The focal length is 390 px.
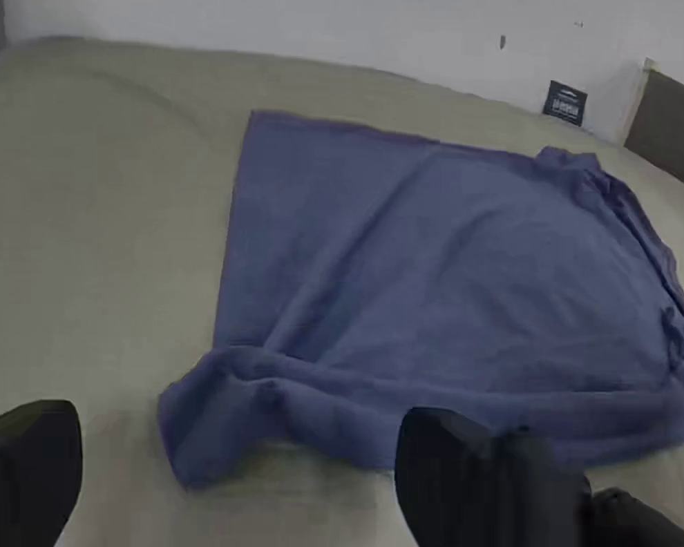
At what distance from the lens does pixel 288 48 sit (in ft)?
3.200

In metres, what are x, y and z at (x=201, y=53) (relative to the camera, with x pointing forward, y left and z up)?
(0.759, 0.300, 0.505)

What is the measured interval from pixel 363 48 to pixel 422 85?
0.218 meters

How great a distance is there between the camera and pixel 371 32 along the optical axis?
0.973 metres

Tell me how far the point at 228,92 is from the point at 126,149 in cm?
25.1

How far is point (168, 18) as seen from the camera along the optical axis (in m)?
0.869

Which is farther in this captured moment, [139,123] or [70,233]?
[139,123]

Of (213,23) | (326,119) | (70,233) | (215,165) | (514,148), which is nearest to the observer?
(70,233)

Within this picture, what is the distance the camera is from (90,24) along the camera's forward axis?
0.826m

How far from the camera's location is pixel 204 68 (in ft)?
2.062

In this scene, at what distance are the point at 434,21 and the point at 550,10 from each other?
41.2 centimetres

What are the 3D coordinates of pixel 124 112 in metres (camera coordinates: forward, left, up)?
(0.388, 0.252, 0.192)

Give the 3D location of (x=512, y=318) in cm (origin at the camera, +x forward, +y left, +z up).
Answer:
(29.1, -13.3, -3.5)

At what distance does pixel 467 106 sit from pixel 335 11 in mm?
447

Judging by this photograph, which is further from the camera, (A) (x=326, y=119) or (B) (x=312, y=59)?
(B) (x=312, y=59)

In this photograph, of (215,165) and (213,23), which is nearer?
(215,165)

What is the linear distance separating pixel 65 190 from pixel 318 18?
94.4 cm

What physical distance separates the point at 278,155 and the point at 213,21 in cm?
82.1

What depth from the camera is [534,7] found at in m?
0.952

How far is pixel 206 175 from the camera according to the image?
323mm

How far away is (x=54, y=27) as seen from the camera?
0.804 m

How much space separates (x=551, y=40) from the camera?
3.345 feet

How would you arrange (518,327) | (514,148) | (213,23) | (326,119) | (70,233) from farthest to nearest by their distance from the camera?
(213,23) > (514,148) > (326,119) > (518,327) > (70,233)
